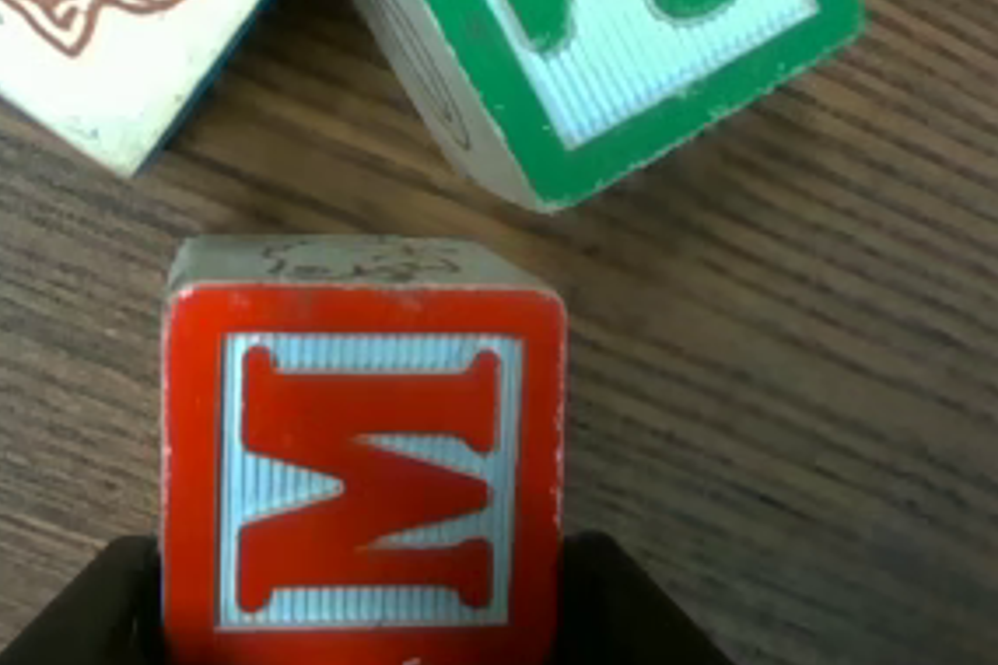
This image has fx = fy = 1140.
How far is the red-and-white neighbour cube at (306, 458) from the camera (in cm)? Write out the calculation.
True size ~ 2.9 cm
Endpoints: (166, 458), (558, 458)
Apparent size = 558 - 166 = 392 px
Distance = focal length * true size / apparent size = 1140 * 2.9 / 392 = 8.4 cm
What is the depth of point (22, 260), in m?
0.110
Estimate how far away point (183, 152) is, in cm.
11.1
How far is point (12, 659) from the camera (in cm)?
7.0
